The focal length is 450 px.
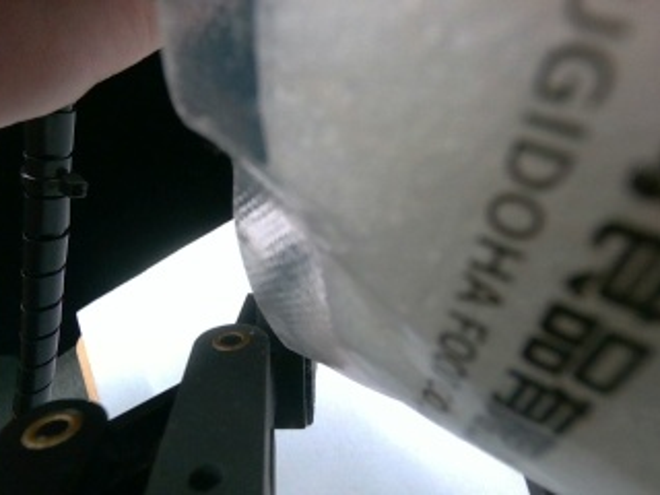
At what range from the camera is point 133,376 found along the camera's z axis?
319mm

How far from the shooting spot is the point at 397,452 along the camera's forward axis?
228 millimetres

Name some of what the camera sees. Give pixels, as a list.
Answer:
- packet [522, 207]

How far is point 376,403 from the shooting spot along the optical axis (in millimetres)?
251

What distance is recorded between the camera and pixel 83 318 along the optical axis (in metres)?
0.379

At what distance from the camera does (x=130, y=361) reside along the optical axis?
1.081 ft

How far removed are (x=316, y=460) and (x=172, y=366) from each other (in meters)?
0.132

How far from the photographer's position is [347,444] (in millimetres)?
238

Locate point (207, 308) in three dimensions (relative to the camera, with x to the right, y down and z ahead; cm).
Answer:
(-9.4, 4.7, 34.5)

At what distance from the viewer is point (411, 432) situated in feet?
0.766

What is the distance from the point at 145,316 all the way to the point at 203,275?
5.5 cm

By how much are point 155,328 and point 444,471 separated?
0.234 m

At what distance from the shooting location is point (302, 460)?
240mm

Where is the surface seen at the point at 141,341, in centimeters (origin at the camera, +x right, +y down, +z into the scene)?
(-14.2, 7.1, 34.0)
